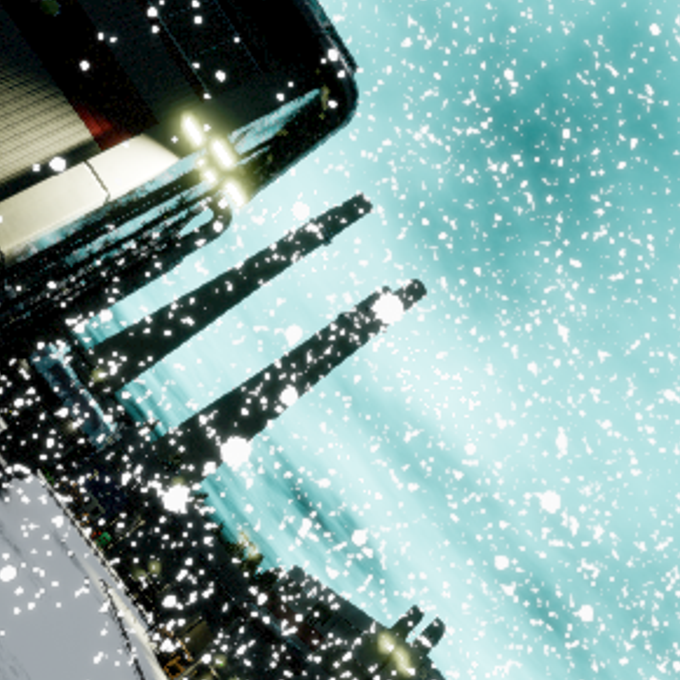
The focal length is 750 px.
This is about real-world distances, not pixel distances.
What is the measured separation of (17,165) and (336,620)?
40810mm

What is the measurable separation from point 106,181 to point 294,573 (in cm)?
4860

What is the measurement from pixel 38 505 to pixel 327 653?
2661cm

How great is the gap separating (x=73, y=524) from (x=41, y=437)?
41123 mm

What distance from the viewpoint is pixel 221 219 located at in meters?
41.0

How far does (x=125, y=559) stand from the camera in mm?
90050

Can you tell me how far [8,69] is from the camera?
18090mm

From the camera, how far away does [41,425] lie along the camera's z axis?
45872mm

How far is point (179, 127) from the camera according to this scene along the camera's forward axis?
62.8ft

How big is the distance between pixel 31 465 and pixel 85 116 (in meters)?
31.1

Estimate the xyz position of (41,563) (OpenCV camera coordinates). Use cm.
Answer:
(-1408, 1044, 4269)

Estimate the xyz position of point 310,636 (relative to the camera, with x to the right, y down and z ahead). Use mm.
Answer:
(-1204, 18291, 52409)

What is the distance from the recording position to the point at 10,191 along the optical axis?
59.4ft

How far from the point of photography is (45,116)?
60.2ft

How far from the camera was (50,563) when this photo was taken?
46153 mm

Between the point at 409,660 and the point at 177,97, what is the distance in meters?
31.6

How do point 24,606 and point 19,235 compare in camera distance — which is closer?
point 19,235

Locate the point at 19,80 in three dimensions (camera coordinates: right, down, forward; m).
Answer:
(-7.15, -6.10, 18.18)

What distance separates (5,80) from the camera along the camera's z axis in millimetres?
18074
